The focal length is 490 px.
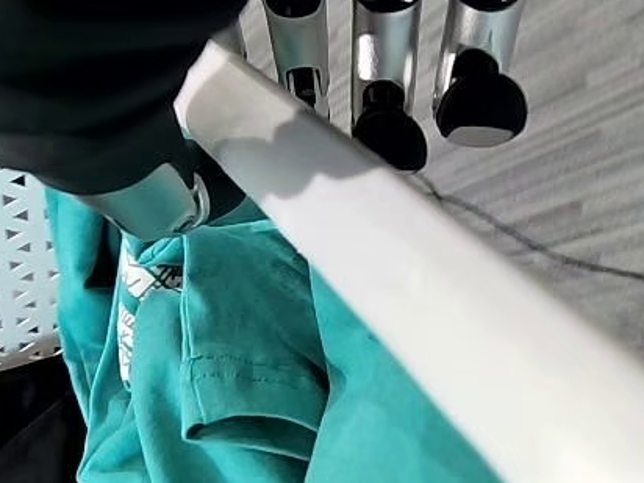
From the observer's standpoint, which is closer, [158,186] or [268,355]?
[158,186]

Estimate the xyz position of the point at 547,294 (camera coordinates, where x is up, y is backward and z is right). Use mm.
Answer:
(-8, -73, 33)

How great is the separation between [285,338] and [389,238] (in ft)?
0.22

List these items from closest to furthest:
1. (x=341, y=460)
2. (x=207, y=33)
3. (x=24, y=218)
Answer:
1. (x=207, y=33)
2. (x=341, y=460)
3. (x=24, y=218)

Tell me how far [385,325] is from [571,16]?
0.84 m

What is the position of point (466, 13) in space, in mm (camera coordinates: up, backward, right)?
(55, -116, 35)

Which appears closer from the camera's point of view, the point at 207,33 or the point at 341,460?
the point at 207,33

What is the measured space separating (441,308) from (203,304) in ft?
0.26

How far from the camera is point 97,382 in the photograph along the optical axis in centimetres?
18.9

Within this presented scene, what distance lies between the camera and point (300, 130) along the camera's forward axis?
99mm

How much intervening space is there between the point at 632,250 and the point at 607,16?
1.144ft

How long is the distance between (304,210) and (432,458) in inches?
2.27

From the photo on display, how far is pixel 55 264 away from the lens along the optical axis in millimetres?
222

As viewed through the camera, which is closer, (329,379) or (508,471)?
(508,471)

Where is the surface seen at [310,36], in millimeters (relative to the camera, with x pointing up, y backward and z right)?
(50, -118, -3)

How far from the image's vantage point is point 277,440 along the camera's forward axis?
12.5 cm

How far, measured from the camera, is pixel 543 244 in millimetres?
716

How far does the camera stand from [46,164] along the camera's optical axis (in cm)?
6.3

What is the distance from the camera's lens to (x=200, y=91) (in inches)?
4.46

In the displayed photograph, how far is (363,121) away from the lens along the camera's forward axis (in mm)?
134

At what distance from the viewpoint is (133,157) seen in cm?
7.2

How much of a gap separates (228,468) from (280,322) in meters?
0.04

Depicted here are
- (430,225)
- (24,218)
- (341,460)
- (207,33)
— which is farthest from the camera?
(24,218)
